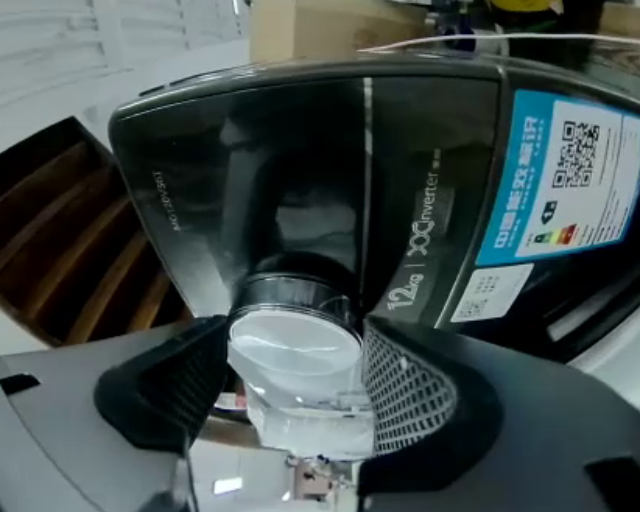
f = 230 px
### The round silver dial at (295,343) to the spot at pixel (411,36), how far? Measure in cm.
89.9 centimeters

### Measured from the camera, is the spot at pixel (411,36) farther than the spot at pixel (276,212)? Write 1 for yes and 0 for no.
1

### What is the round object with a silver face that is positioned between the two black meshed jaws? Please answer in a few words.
A dial

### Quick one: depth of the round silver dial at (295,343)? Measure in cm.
10.1 centimeters

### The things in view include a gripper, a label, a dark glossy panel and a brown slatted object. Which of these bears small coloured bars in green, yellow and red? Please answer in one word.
Label

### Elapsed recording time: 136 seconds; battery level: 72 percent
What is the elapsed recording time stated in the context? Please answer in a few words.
136 seconds

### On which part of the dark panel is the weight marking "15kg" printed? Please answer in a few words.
The marking reads 12kg, not 15kg.

